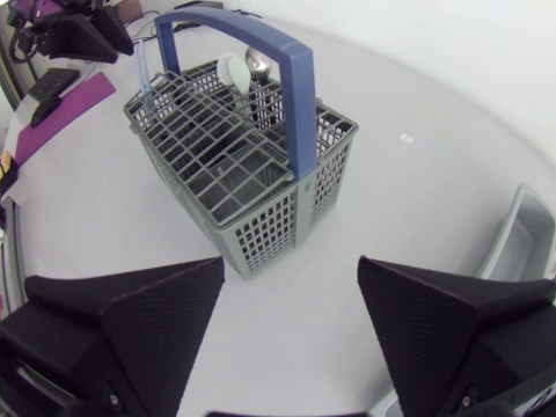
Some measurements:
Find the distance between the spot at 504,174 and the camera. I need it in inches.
12.9 inches

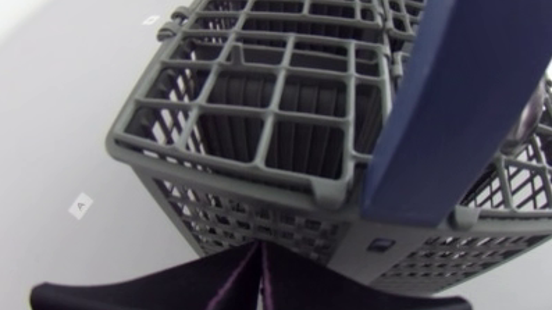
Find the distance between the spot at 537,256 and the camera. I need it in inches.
6.6 inches

